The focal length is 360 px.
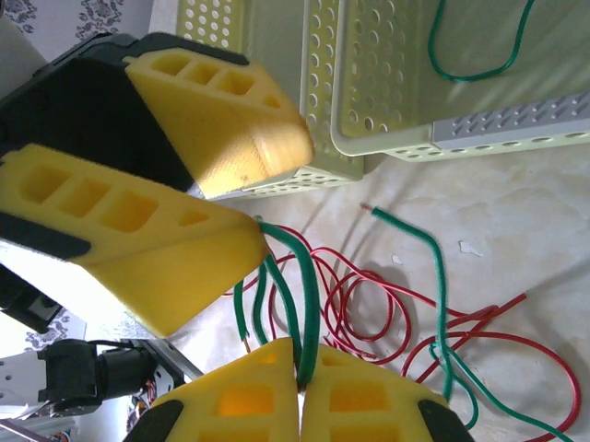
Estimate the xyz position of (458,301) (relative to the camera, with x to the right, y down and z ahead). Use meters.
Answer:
(0.107, 0.050, 0.236)

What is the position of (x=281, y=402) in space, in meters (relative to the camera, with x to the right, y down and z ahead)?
(-0.002, 0.031, 0.063)

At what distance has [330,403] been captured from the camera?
0.220 feet

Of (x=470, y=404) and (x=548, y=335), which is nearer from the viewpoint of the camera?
(x=548, y=335)

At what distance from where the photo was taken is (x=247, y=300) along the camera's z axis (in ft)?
1.28

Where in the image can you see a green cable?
(309, 295)

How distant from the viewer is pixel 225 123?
11.3cm

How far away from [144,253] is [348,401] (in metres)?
0.05

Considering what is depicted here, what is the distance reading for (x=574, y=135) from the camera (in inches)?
7.26

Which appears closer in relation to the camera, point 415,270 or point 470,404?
point 470,404

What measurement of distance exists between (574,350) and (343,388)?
0.19 metres

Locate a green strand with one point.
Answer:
[472,78]

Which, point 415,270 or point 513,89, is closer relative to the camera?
point 513,89

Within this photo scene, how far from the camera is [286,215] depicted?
1.189 feet

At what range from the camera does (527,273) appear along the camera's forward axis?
210 mm

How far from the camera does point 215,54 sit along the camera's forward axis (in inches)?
4.73

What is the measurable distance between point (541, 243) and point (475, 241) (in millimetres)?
37

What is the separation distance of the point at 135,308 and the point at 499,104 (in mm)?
240

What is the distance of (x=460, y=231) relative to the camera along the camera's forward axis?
0.24m
